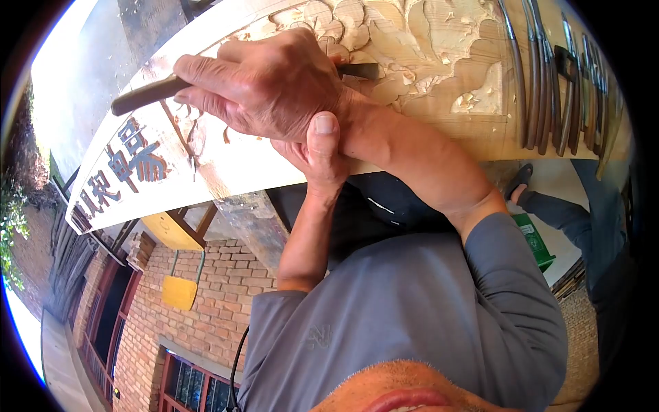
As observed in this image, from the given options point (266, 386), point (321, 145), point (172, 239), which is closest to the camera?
point (321, 145)

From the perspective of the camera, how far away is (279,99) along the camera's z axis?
0.115 meters

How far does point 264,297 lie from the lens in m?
0.333

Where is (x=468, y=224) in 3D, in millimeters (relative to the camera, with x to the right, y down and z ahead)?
(189, 16, 222)

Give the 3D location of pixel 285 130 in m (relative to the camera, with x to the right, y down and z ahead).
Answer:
(-0.026, -0.060, 0.144)

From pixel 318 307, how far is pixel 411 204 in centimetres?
22.5

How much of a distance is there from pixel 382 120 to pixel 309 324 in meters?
0.252

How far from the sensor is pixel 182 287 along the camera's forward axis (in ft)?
2.947

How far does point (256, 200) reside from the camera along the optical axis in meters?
0.428

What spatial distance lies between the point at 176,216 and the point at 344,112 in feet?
3.347

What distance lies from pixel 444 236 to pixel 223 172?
1.199ft

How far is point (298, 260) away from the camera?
345 mm

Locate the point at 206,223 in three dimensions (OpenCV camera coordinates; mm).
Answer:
(-616, 58, 1003)

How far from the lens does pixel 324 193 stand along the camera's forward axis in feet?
0.819

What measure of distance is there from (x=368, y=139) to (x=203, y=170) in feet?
0.963

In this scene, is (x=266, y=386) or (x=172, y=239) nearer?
(x=266, y=386)

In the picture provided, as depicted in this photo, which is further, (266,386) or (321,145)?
(266,386)

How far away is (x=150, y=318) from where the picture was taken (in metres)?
1.285

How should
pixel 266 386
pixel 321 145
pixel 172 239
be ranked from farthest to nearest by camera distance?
pixel 172 239
pixel 266 386
pixel 321 145

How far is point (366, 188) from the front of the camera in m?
0.380

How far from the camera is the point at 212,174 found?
1.084ft

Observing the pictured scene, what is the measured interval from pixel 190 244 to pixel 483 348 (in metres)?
1.217
